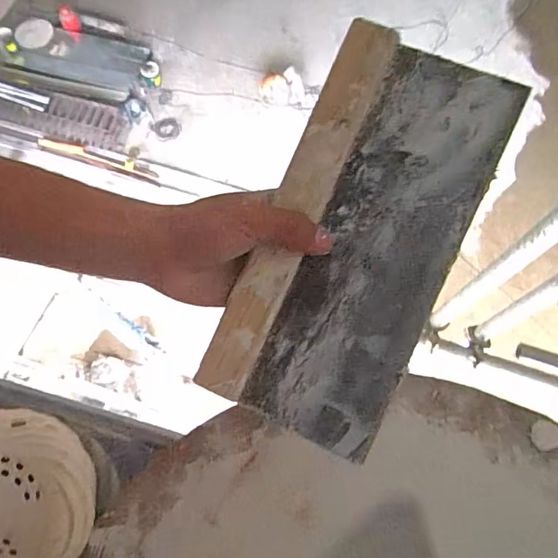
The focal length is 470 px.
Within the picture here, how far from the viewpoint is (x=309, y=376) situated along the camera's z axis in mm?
287

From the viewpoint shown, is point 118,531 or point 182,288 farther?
point 118,531

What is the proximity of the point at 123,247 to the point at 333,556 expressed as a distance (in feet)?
1.01

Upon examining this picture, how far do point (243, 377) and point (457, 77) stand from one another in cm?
22.8

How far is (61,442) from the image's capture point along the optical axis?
40.6cm

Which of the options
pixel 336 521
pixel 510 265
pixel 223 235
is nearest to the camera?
pixel 223 235

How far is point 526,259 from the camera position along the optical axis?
0.94m

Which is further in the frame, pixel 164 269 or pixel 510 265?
pixel 510 265

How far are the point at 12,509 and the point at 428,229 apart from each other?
0.39 metres

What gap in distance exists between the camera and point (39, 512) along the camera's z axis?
1.235 feet

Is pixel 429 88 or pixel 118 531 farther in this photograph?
pixel 118 531

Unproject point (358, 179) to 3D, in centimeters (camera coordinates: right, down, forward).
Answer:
(5.0, -6.2, 29.1)

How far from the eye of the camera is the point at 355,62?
286 millimetres

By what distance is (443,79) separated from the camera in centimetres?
28.8

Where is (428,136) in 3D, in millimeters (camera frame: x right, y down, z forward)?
(92, -88, 287)

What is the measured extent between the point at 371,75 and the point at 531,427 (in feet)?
1.12

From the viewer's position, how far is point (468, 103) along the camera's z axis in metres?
0.28

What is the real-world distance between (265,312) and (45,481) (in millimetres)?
256

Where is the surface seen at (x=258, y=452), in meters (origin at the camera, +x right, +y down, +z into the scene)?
(-0.019, 0.157, 0.423)

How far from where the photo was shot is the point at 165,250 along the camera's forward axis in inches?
11.03

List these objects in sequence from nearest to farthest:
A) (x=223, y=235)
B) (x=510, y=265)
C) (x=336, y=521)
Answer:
1. (x=223, y=235)
2. (x=336, y=521)
3. (x=510, y=265)

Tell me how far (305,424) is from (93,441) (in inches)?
11.33

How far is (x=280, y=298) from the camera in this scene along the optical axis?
0.949 ft
